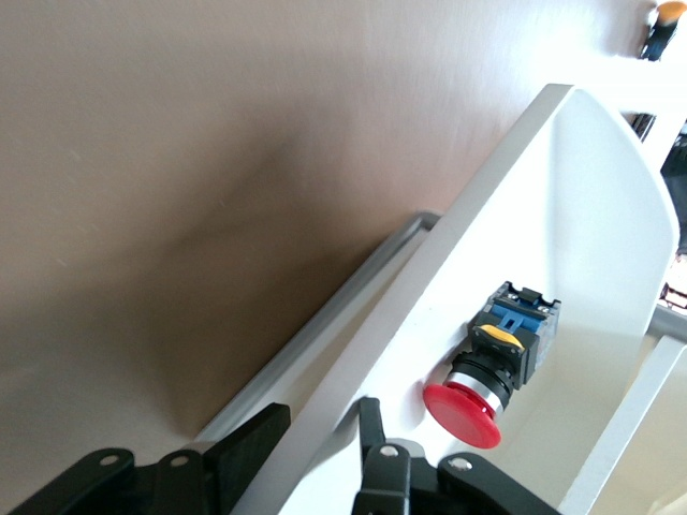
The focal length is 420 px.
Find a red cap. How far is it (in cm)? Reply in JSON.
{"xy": [462, 412], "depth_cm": 18.9}
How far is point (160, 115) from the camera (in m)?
0.199
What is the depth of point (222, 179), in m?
0.237
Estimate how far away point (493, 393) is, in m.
0.190
